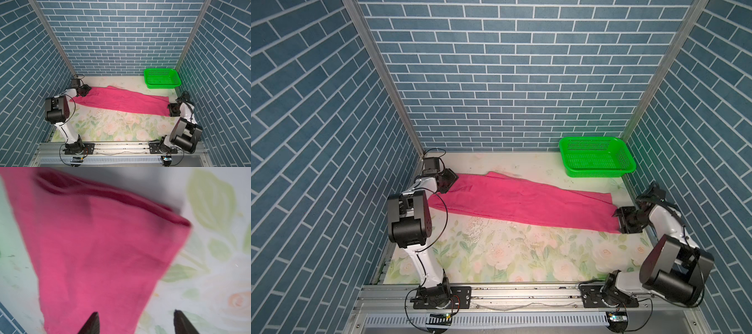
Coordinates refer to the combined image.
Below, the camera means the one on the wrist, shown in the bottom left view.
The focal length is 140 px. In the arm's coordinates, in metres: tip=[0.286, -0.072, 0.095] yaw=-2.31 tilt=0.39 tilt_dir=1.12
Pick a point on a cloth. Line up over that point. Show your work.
Cloth: pixel (96, 248)
Spot straight below the gripper: (157, 250)
Error right in the picture ≈ -0.068 m
Error up in the picture ≈ -0.008 m
Picture right, in the arm's axes = (cos(yaw), sin(yaw)) = (cos(-2.31), sin(-2.31)) = (-0.674, -0.739)
Picture up, in the arm's axes = (-sin(yaw), cos(yaw)) = (0.739, -0.674)
Move = error right × picture right + error up × picture up = -0.068 × (-0.674, -0.739) + (-0.008) × (0.739, -0.674) = (0.040, 0.056) m
New position = tip + move = (0.286, -0.072) + (0.040, 0.056) = (0.326, -0.016) m
Distance to move = √(0.040² + 0.056²) = 0.069 m
Lined up to begin with (within 0.02 m)? 0.069 ≥ 0.02, so no
